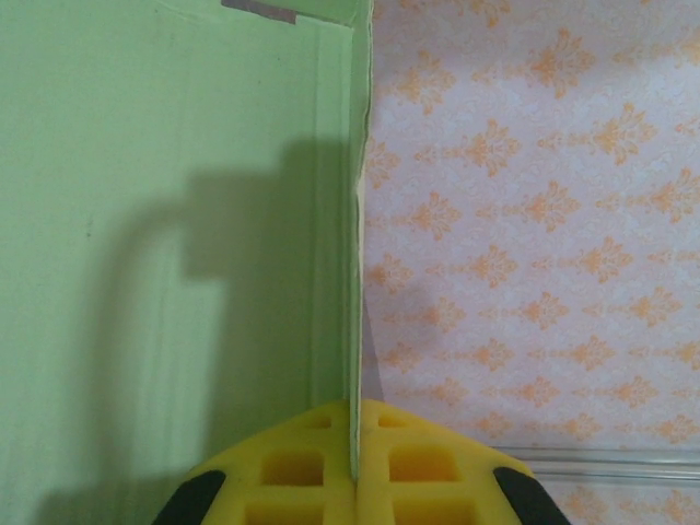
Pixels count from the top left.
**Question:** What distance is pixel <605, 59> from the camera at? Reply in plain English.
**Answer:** Looking through the camera, pixel <605, 59> is about 38.3 centimetres away.

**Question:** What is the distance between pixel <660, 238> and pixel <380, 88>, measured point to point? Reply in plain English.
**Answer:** The straight-line distance between pixel <660, 238> and pixel <380, 88> is 34.4 centimetres.

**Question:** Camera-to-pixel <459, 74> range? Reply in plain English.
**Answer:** By my estimate, pixel <459, 74> is 40.6 centimetres from the camera.

